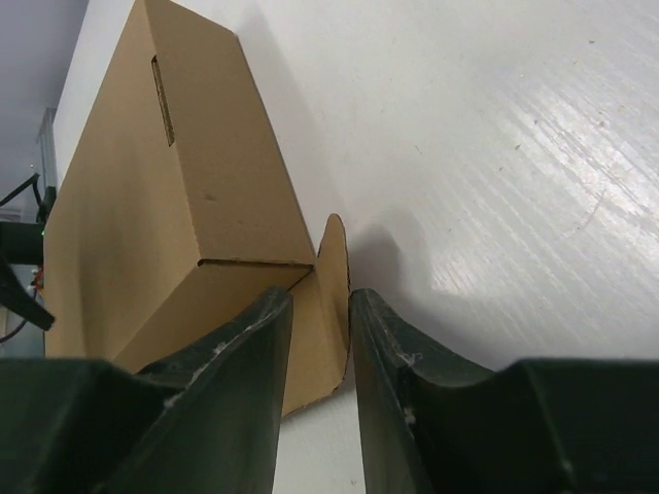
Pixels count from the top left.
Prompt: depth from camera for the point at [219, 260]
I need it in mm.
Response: 159 millimetres.

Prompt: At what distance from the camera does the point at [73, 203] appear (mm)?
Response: 313 millimetres.

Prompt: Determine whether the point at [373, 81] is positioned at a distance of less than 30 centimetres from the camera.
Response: Yes.

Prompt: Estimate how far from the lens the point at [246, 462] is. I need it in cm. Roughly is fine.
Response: 8 centimetres.

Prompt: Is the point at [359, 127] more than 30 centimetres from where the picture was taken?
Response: No.

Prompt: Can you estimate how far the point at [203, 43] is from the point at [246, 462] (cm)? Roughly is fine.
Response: 23 centimetres.

